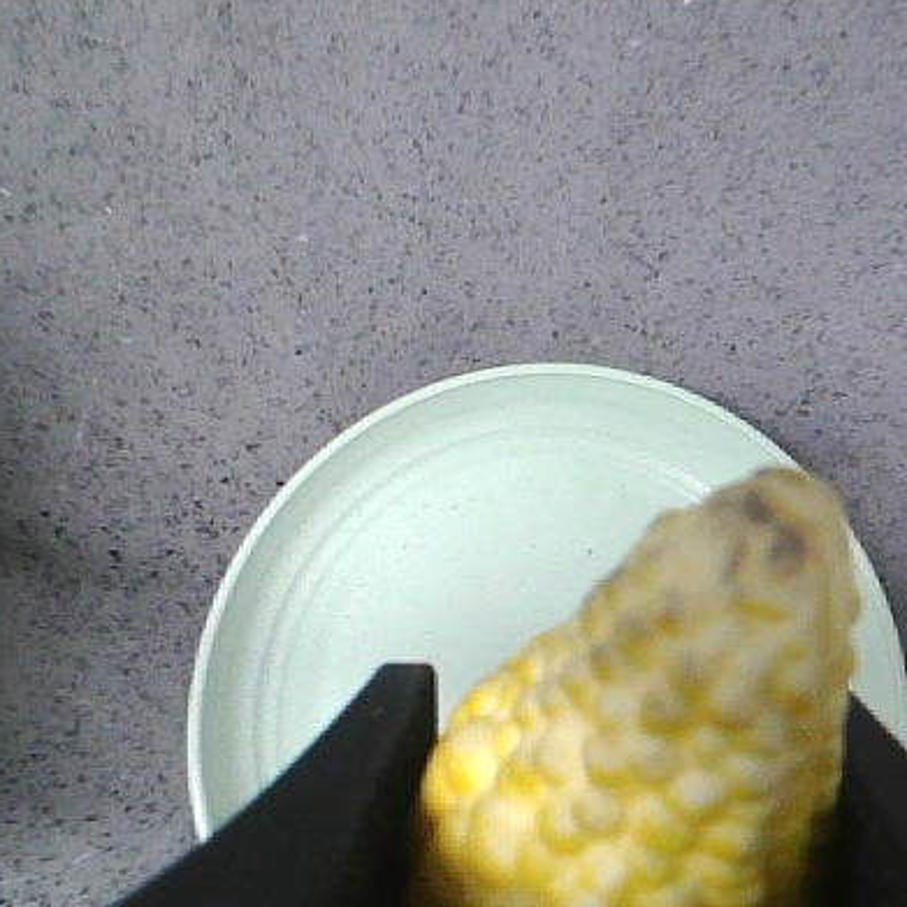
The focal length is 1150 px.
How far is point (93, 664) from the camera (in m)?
0.329
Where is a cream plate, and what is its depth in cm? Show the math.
Location: (453, 527)
Edges: (188, 722), (658, 382)
Size in the image = √((658 - 188)² + (722 - 382)²) = 580 px
Physical size ≈ 16.2 cm
Depth = focal length × physical size / size in the image = 1150 × 16.2 / 580 = 32.1 cm
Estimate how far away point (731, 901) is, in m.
0.090
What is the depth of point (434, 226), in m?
0.381
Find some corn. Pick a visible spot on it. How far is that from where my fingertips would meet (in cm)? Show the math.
Where the fingertips would meet: at (616, 747), depth ≈ 12.0 cm
Corn: at (627, 799), depth ≈ 8.7 cm
Forward = object depth - fingertip depth = 8.7 - 12.0 = -3.3 cm
Right of the fingertips ≈ 0.1 cm
Down from the fingertips ≈ -0.5 cm
Total distance = √(forward² + right² + down²) = √((-3.3)² + 0.1² + (-0.5)²) = 3.3 cm
